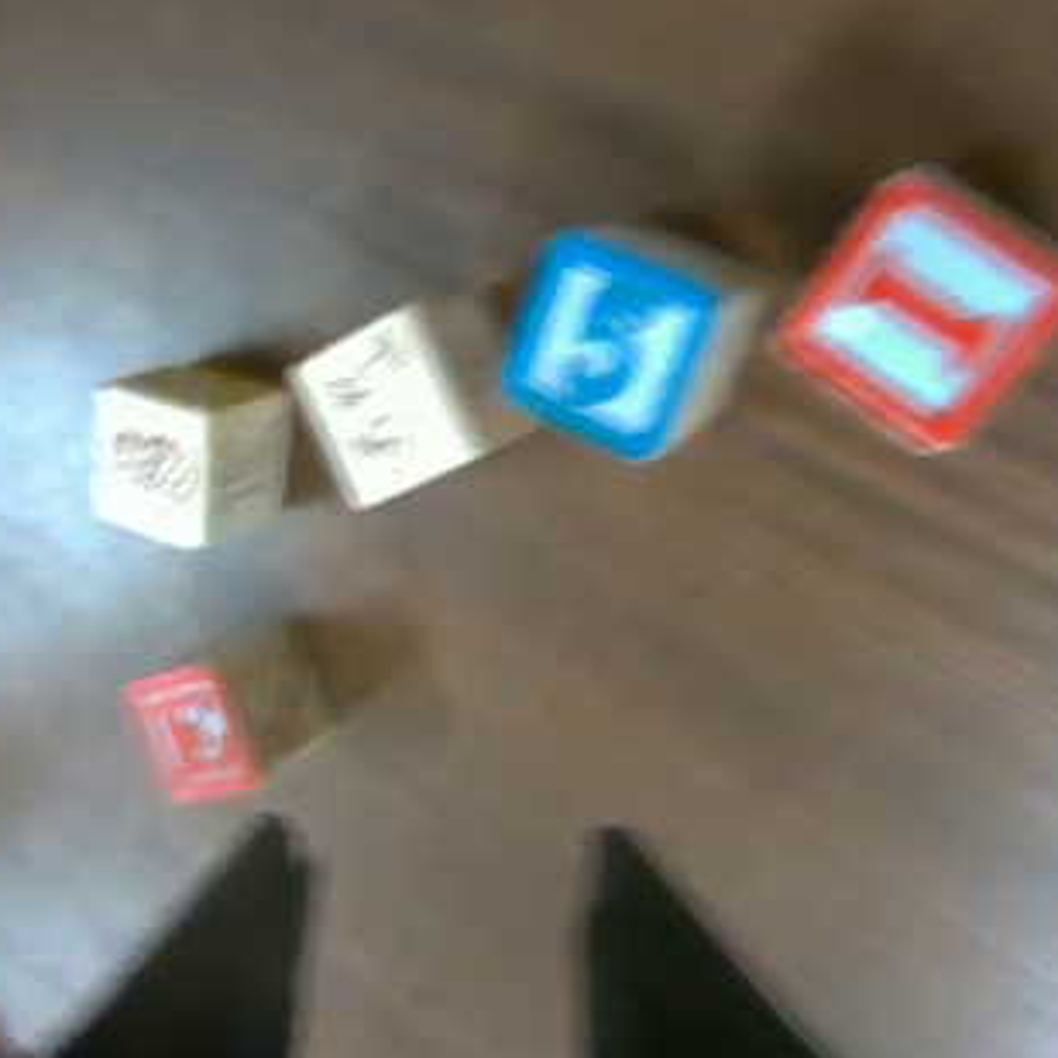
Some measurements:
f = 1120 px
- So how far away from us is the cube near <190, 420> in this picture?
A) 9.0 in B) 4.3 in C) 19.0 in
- A)
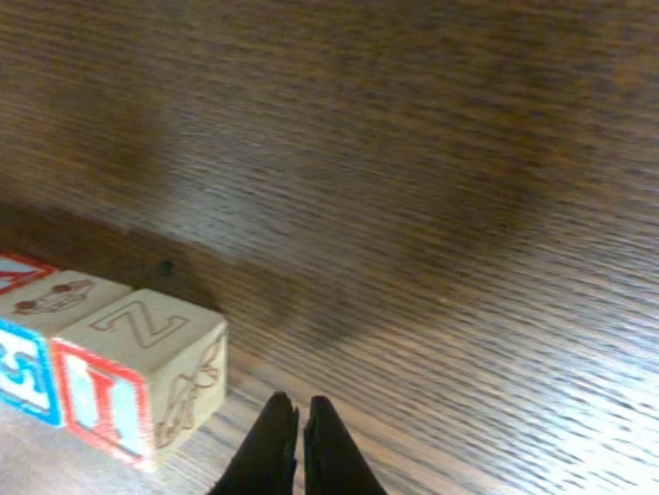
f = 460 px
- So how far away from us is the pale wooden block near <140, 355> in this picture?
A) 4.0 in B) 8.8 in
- A)
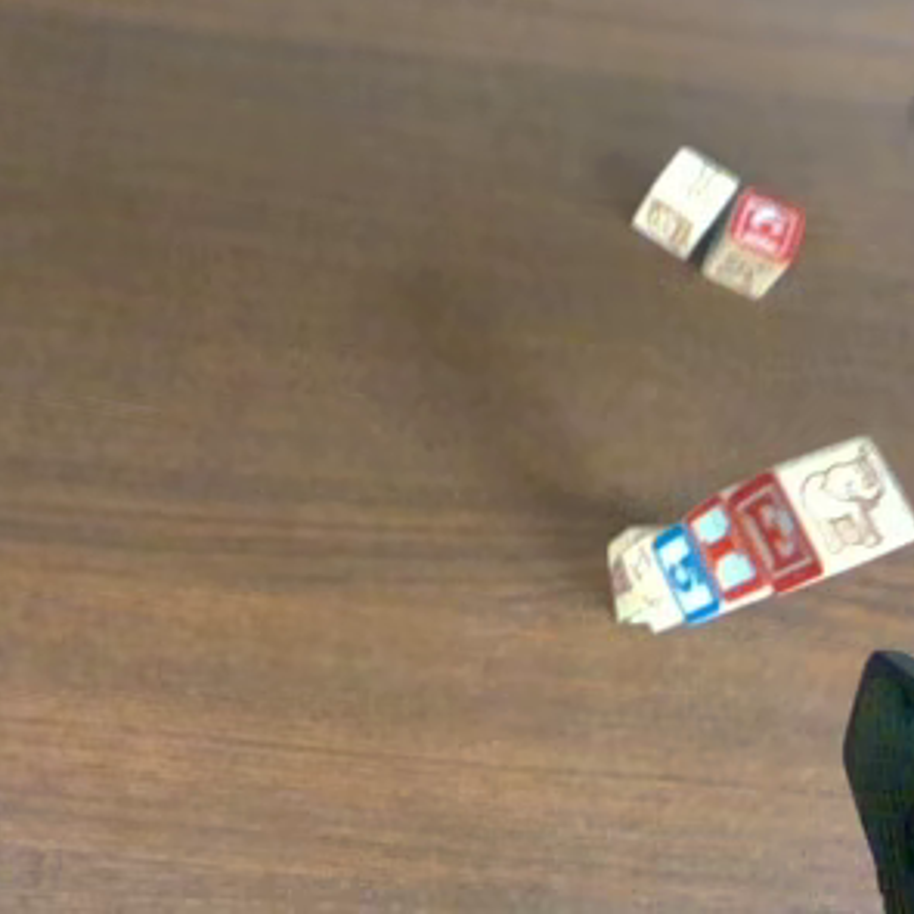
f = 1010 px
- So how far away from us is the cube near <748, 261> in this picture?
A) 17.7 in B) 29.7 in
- A)
